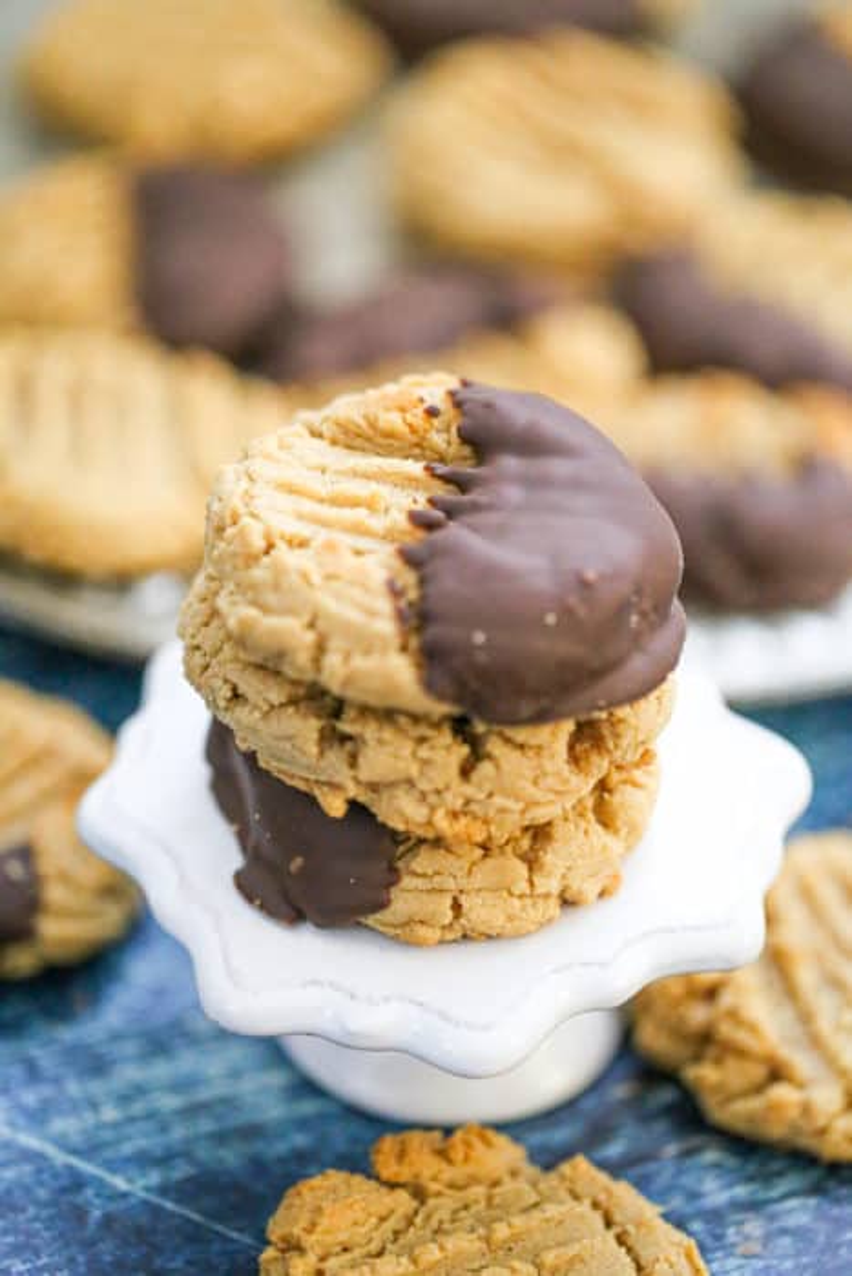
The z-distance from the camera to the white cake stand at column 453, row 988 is 0.33 metres.
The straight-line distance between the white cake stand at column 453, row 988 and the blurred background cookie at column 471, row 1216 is 0.04 metres.
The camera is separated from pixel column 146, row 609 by 0.44 metres.
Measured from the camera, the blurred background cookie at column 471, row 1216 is 0.34 metres away.
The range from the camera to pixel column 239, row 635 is 0.32 metres.
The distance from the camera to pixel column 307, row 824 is 0.33 metres.
